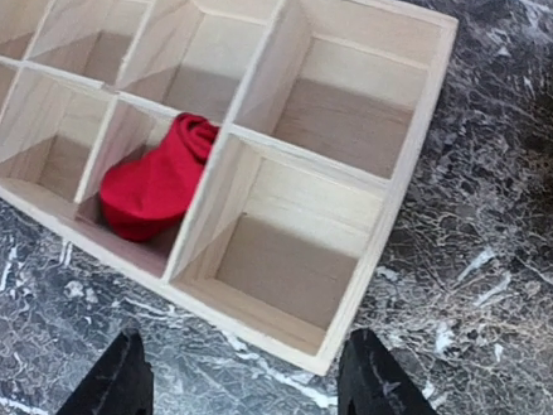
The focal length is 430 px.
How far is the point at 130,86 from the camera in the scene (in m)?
0.224

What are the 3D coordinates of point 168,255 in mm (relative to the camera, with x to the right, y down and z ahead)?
(-60, 27, 234)

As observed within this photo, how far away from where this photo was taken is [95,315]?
0.826 ft

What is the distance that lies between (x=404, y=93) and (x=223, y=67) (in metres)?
0.105

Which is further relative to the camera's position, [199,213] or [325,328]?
[325,328]

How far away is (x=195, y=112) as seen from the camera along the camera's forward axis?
24.6 centimetres

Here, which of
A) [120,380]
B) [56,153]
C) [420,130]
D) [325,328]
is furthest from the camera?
[56,153]

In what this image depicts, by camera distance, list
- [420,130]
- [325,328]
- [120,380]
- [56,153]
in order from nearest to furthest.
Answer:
[120,380] → [420,130] → [325,328] → [56,153]

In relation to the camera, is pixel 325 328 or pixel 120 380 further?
pixel 325 328

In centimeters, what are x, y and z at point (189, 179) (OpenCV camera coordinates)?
(-4.1, -1.3, 20.2)

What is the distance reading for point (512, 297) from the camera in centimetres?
19.4

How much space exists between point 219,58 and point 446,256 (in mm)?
169

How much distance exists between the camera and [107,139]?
0.218 meters

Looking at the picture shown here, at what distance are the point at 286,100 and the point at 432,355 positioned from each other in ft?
0.506

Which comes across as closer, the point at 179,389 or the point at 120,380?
the point at 120,380

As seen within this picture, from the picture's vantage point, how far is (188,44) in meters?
0.252

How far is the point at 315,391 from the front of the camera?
21.4 cm

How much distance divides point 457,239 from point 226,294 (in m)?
0.119

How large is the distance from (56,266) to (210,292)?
0.132m

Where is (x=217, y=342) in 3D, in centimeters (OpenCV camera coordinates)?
(-3.2, 7.5, 23.0)

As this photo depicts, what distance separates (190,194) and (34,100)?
135mm

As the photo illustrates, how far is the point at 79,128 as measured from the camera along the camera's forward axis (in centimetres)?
26.7

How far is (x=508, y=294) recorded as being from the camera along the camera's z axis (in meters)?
0.195
